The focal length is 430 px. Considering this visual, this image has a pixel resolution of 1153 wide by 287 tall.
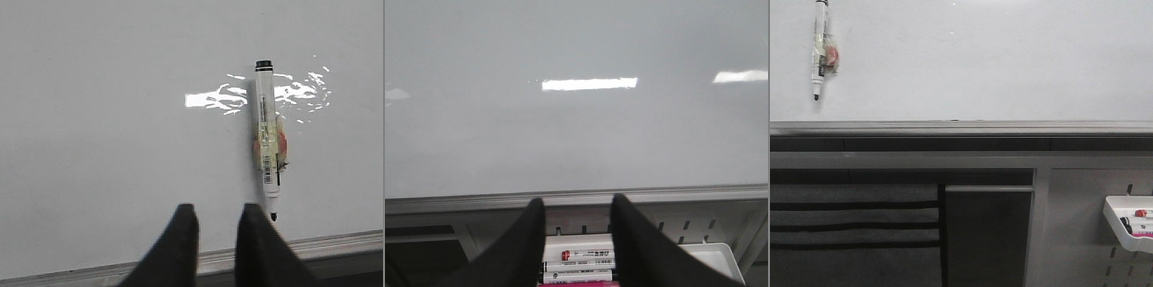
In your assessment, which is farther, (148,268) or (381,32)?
(381,32)

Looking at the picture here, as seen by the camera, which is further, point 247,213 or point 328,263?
point 328,263

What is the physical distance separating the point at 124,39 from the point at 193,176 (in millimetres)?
131

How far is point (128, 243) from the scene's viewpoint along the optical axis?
377 mm

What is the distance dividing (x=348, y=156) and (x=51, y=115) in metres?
0.26

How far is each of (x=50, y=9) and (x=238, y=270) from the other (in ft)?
1.05

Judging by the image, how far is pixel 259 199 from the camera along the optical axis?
384 millimetres

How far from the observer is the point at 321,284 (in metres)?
0.08

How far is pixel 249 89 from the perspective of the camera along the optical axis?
0.38 metres

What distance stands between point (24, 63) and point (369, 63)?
30.1 cm

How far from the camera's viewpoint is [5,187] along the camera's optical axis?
1.203ft

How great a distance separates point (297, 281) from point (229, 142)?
0.30 metres

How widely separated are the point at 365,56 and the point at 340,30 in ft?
0.11

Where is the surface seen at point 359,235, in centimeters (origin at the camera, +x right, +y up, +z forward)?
(15.3, -8.3, 39.2)

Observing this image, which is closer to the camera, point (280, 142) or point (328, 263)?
point (280, 142)

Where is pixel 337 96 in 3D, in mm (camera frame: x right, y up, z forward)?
(133, 42, 384)

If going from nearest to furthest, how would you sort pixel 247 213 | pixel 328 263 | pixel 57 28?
pixel 247 213, pixel 57 28, pixel 328 263

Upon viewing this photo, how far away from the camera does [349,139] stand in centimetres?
38.7

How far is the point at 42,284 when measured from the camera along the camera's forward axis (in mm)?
372

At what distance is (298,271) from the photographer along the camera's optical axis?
0.08 m

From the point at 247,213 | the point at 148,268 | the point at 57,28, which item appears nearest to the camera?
the point at 148,268

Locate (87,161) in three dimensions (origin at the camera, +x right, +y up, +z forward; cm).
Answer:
(-8.7, -1.5, 37.1)

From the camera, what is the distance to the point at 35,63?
14.36 inches
